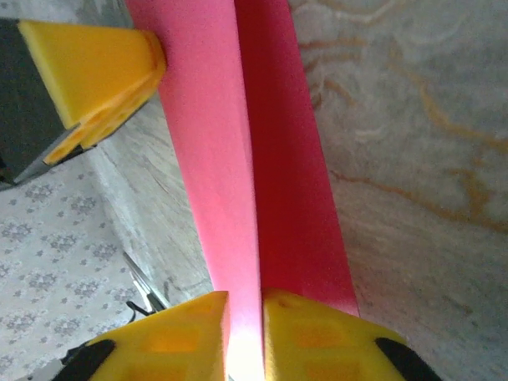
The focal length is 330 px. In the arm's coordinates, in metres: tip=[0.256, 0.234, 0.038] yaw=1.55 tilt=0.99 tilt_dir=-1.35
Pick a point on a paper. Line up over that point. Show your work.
Paper: at (248, 147)
Spot straight below the gripper: (292, 274)
Error right in the image ≈ -0.025 m
Error up in the image ≈ 0.034 m
Image right, in the arm's axes = (cos(yaw), sin(yaw)) = (cos(1.55), sin(1.55)) = (0.021, 1.000)
Image up, in the arm's axes = (-sin(yaw), cos(yaw)) = (-1.000, 0.021)
Move = error right · image right + error up · image up = -0.025 · (0.021, 1.000) + 0.034 · (-1.000, 0.021) = (-0.035, -0.024) m
New position = tip + move = (0.256, 0.234) + (-0.035, -0.024) = (0.221, 0.210) m
Length of the move = √((-0.035)² + (-0.024)²) = 0.042 m
Lined up before the move (within 0.02 m)? 0.042 ≥ 0.02, so no
